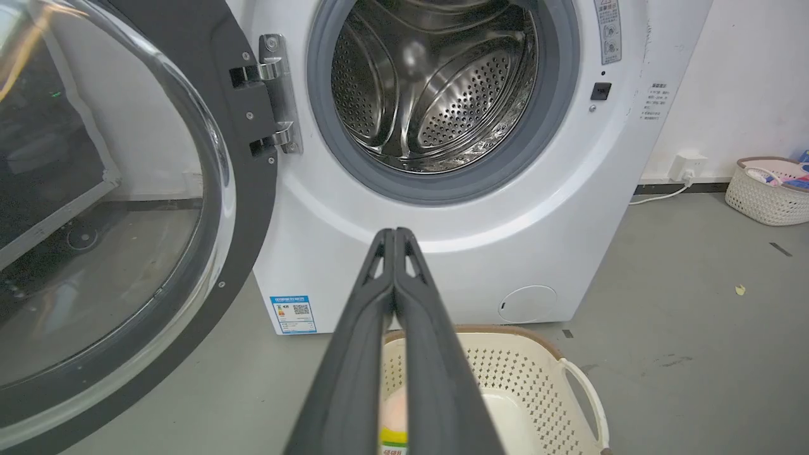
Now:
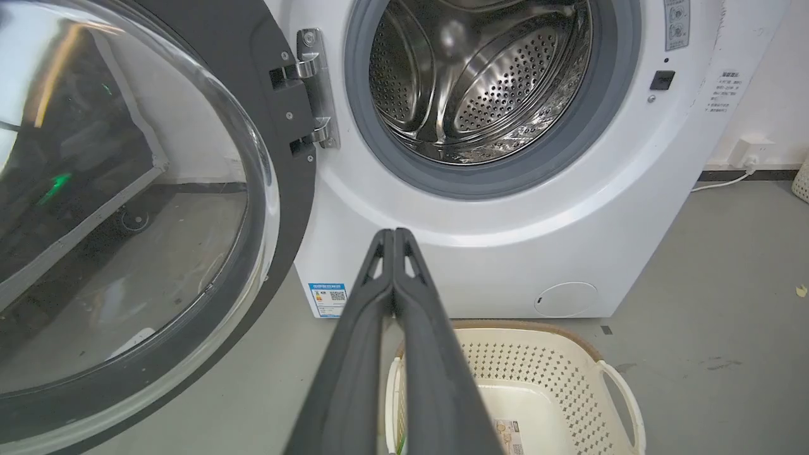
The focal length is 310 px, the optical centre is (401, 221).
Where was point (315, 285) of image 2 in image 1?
[276, 298]
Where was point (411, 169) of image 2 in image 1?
[374, 175]
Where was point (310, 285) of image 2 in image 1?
[271, 299]
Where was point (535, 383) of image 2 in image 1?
[501, 389]
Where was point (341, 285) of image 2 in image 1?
[305, 298]
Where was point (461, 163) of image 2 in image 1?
[424, 172]
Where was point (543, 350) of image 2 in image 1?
[508, 353]
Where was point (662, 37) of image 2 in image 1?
[598, 52]
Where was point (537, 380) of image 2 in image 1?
[504, 385]
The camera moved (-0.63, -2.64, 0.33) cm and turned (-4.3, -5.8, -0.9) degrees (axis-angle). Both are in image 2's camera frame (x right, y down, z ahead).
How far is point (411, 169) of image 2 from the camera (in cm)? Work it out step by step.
Match in image 1: (374, 175)
Lens distortion: small
With the camera's turn undone = (374, 175) rotated by (4.3, 5.8, 0.9) degrees = (406, 151)
Parallax in y = 151 − 169 = -18 px
Pixels from centre = 151 − 221 = -70 px
Depth = (focal length × move down − pixels from centre × move ahead) ÷ parallax = (310 × (-2.64) − (-70) × 0.33) ÷ (-18) = (-818.4 − (-23.1)) ÷ (-18) = -795.3 ÷ (-18) = 44.2 cm
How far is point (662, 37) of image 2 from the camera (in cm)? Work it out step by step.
Match in image 1: (598, 52)
Lens distortion: too large to triangulate
Estimated depth ≈ 31.9 cm
